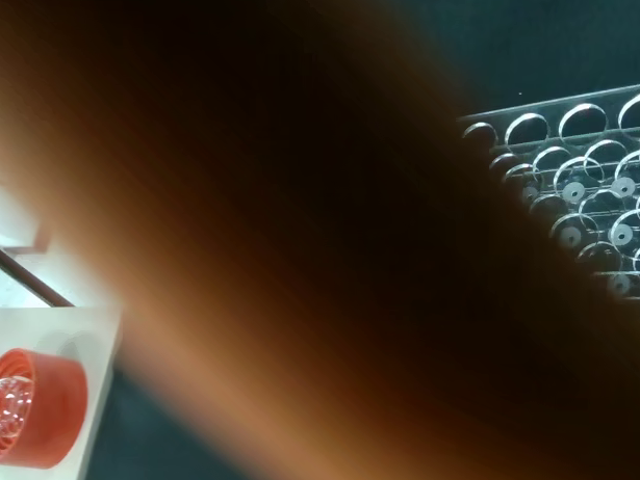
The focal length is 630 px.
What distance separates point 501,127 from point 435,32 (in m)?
0.154

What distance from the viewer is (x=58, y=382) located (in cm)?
52.8

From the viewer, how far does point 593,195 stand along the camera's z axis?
0.322 meters

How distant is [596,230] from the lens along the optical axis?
1.034ft

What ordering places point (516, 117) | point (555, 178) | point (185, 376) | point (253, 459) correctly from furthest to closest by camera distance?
point (185, 376)
point (253, 459)
point (555, 178)
point (516, 117)

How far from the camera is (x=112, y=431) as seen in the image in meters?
0.492

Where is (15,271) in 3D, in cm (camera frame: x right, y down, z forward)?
(-32.9, 3.4, 69.6)

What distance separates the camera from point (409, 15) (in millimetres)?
457

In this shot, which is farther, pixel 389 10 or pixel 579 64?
pixel 389 10

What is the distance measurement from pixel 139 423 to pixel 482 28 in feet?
1.206

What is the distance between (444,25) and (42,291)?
0.509 meters

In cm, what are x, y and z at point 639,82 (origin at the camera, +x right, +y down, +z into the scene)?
(16.6, -8.2, 33.3)

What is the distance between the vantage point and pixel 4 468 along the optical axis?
22.44 inches

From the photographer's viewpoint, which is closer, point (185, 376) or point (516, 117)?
point (516, 117)

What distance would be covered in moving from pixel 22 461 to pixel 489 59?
1.529 feet

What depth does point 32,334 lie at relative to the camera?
62.7cm

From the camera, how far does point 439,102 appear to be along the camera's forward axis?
0.410 metres
